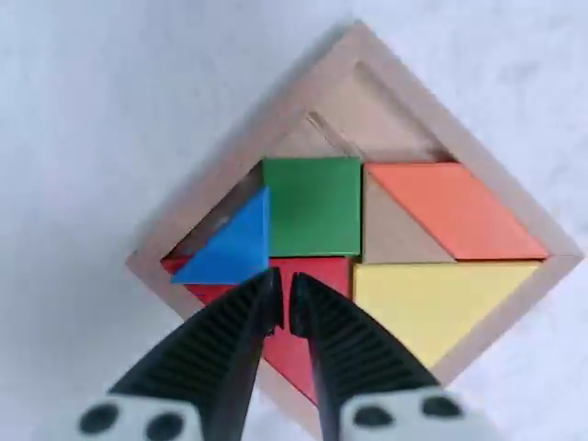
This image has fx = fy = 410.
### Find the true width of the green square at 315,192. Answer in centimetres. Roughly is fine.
I'd say 3 centimetres.

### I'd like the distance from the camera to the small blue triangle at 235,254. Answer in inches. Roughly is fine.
It's 6 inches away.

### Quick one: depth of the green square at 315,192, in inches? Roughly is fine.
Somewhere near 6 inches.

